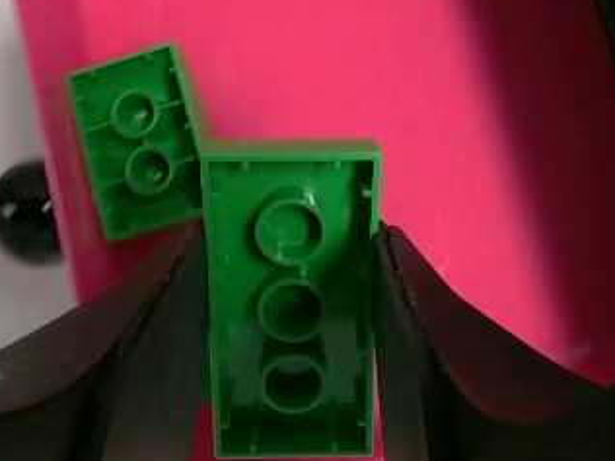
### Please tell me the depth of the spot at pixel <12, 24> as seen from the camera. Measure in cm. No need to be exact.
approx. 32 centimetres

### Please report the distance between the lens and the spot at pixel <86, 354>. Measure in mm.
approx. 85 millimetres

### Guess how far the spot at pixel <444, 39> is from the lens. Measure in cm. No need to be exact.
approx. 21 centimetres

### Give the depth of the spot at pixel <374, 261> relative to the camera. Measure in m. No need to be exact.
approx. 0.14 metres

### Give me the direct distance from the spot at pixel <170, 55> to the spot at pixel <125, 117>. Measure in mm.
approx. 21 millimetres

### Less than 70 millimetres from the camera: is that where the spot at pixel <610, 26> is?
no

